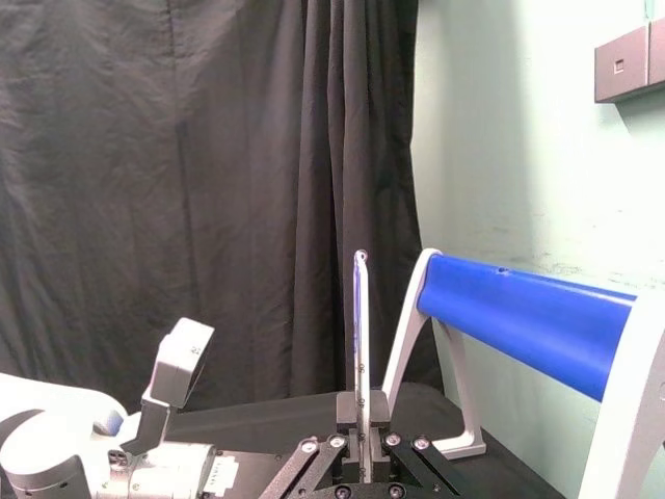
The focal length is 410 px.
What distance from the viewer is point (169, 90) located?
1.17 metres

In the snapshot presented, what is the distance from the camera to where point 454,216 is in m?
1.15

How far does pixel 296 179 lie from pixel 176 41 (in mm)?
539

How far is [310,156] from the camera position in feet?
3.33

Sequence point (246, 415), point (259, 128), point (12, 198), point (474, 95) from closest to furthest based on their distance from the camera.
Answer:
point (246, 415) → point (474, 95) → point (259, 128) → point (12, 198)

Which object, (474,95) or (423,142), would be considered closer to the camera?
(474,95)

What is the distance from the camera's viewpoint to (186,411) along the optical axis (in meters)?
1.26

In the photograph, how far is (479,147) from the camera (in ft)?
3.32

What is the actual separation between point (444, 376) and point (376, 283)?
1.353 ft

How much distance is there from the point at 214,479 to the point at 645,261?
0.67 metres

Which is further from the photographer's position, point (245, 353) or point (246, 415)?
point (245, 353)

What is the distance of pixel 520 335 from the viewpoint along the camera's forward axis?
326 mm

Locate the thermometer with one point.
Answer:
(361, 323)

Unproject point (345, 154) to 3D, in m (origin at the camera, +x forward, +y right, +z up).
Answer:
(0.921, 0.020, 0.229)

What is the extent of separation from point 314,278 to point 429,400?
44.7 centimetres

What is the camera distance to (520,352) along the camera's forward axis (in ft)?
1.05

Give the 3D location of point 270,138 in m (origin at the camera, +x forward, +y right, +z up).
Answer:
(1.144, -0.184, 0.328)

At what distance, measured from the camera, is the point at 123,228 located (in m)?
1.23
